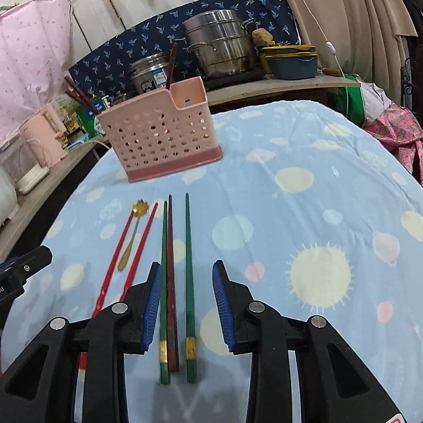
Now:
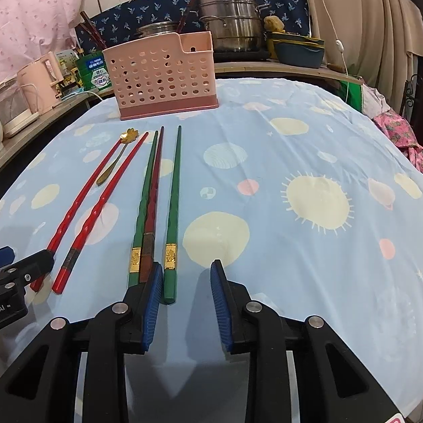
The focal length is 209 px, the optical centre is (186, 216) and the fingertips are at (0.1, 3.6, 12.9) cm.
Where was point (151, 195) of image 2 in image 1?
[168, 287]
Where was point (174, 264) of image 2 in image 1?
[194, 355]
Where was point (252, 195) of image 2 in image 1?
[259, 280]
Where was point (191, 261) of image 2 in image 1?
[208, 350]
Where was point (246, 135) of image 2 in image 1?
[252, 201]
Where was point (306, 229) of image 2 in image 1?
[305, 312]
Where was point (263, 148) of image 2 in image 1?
[269, 216]
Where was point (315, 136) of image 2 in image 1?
[320, 188]
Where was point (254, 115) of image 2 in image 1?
[258, 169]
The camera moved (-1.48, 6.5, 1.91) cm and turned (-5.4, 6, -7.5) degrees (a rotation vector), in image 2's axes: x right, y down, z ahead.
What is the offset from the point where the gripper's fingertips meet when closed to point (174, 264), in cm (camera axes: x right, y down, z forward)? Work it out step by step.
Same point in image 1: (194, 355)
Lens distortion: too large to triangulate
Estimated depth ≈ 13.2 cm
Right of the camera = (x - centre x) × depth / focal length = (174 - 186) × 13.2 / 209 = -0.8 cm
Down from the camera = (y - centre y) × depth / focal length = (264 - 216) × 13.2 / 209 = 3.0 cm
From the fingertips = (right, down, depth) - fingertips = (-0.8, 3.0, 13.2) - (0.1, 3.6, 12.9) = (-0.9, -0.6, 0.3) cm
If I closed now, would that point be between the fingertips? yes
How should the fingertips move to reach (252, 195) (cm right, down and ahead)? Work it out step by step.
Same point in image 1: (259, 280)
Lens distortion: too large to triangulate
Estimated depth ≈ 16.5 cm
Right of the camera ≈ 5.4 cm
Down from the camera ≈ -1.8 cm
From the fingertips = (right, down, depth) - fingertips = (5.4, -1.8, 16.5) - (0.1, 3.6, 12.9) = (5.3, -5.4, 3.6) cm
If I closed now, would that point be between the fingertips? no
